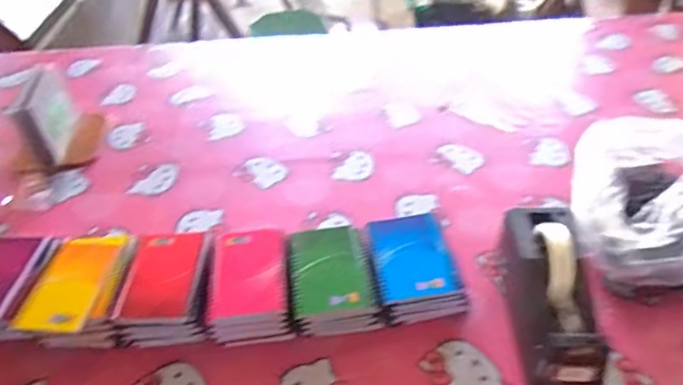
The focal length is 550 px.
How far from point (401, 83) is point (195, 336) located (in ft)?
2.232

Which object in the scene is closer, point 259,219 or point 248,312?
point 248,312

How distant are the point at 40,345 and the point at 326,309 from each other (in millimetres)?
340

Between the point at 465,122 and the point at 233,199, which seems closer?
the point at 233,199

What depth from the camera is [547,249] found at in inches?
23.50

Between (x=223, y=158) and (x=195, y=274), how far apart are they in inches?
11.80

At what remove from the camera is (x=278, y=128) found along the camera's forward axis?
96.9 centimetres

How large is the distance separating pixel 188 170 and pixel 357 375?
467 millimetres

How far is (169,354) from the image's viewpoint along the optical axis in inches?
24.97

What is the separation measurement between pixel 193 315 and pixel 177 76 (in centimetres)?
66.1

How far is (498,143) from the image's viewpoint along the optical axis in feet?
2.992

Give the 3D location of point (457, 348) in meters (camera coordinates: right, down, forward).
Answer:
(0.133, 0.179, 0.626)

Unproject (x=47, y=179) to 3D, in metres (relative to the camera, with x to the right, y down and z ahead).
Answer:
(-0.484, -0.021, 0.898)

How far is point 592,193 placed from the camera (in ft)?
2.172

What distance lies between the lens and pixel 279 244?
676 mm

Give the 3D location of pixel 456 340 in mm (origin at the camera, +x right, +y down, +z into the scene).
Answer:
(133, 172, 634)

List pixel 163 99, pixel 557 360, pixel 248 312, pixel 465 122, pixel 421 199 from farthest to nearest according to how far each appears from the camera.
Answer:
pixel 163 99 > pixel 465 122 > pixel 421 199 > pixel 248 312 > pixel 557 360

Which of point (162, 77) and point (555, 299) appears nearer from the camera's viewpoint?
point (555, 299)

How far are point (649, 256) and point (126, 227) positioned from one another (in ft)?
2.192

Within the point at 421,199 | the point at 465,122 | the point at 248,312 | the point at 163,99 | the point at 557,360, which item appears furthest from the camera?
the point at 163,99

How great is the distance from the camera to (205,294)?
2.139ft

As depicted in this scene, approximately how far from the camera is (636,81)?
3.470 ft

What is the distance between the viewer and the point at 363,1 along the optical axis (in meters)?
2.669
